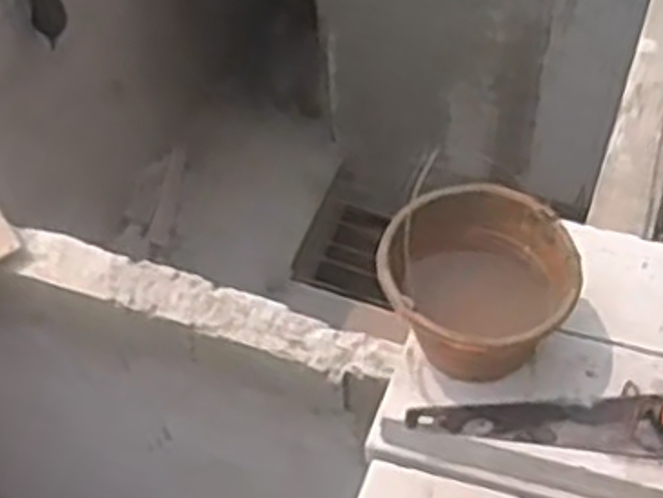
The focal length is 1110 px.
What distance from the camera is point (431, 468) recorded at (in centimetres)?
150.3

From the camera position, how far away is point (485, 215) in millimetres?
1498

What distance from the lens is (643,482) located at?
1.403 metres

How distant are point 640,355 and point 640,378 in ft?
0.174

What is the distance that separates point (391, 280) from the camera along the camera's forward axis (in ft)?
4.730

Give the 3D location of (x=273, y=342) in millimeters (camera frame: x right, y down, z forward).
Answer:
(-96, 164, 1964)

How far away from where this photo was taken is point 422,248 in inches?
59.28

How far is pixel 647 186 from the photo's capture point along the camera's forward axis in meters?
2.080

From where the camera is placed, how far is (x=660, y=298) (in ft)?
5.162

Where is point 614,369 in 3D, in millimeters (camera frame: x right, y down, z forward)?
(399, 170, 1521)

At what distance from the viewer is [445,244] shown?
59.56 inches

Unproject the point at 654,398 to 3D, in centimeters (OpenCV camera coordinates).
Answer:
(43.7, 20.3, 145.3)

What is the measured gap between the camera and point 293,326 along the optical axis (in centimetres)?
200.1
